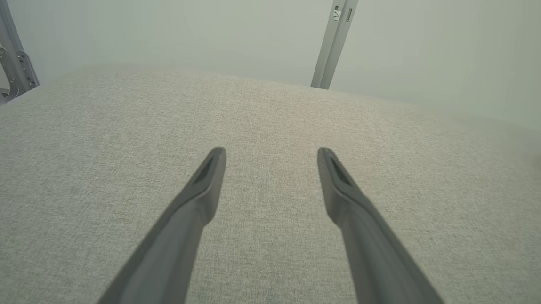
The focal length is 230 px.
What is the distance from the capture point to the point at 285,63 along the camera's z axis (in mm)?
730

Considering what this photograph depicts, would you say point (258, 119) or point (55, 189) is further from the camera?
point (258, 119)

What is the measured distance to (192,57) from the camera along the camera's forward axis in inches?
28.19

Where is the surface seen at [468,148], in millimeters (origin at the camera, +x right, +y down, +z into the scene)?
(305, -5, 349)

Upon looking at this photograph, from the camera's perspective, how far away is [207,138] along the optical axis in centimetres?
26.8

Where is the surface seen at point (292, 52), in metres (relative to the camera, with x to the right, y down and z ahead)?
(0.069, -0.317, 0.708)

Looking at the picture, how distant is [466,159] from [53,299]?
1.529 ft

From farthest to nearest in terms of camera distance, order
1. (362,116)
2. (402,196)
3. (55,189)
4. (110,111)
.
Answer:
(362,116) > (110,111) > (402,196) > (55,189)

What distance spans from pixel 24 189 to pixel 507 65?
1185 millimetres

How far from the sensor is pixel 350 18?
65.6cm

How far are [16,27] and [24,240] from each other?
0.937 metres

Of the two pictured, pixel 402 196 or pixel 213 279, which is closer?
pixel 213 279

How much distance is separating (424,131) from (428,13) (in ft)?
1.669

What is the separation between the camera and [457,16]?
64.4cm

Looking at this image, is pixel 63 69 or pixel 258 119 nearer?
pixel 258 119

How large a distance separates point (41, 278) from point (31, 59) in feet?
3.207

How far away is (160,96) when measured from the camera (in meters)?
0.329

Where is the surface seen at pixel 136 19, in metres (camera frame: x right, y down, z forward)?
(-0.404, -0.401, 0.645)

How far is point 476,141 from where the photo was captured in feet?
1.238

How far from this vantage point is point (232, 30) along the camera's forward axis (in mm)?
666

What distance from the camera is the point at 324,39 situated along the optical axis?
68.7cm

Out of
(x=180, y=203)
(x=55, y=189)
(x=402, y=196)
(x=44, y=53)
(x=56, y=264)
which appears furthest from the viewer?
(x=44, y=53)

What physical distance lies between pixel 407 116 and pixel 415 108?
84mm
